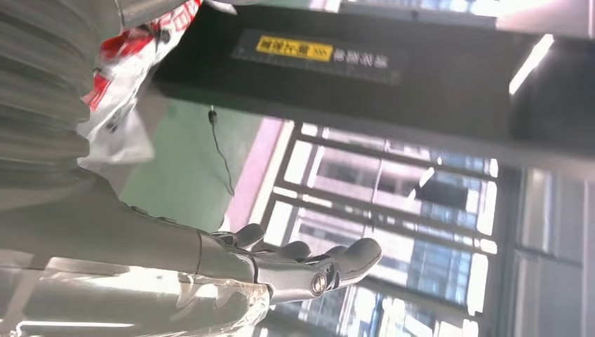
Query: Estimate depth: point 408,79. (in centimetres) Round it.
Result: It's about 31 centimetres away.
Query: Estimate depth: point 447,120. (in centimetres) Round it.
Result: It's about 28 centimetres away.
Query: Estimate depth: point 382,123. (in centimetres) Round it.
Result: It's about 30 centimetres away.
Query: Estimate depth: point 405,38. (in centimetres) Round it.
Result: It's about 33 centimetres away.
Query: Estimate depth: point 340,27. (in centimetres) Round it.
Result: It's about 35 centimetres away.
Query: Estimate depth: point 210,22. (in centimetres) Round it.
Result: It's about 38 centimetres away.
